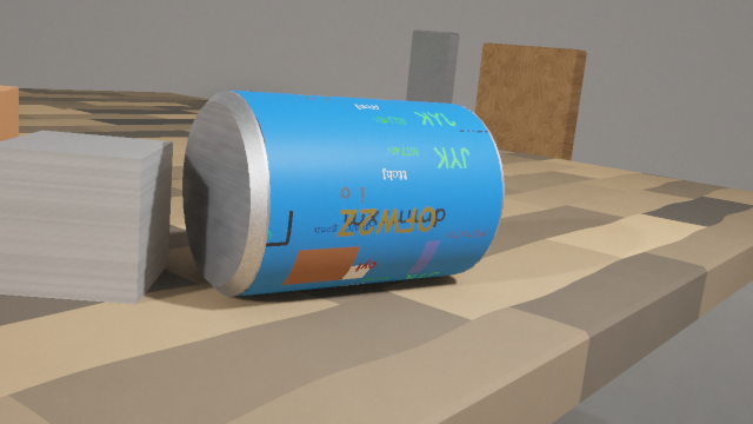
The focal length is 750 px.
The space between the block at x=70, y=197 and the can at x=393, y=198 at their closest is 0.5 cm.
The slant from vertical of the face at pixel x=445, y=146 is 37°.
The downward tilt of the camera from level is 12°.
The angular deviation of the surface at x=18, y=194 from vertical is 0°.
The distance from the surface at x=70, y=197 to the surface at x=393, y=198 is 10.9 cm.
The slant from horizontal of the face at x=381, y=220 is 86°.
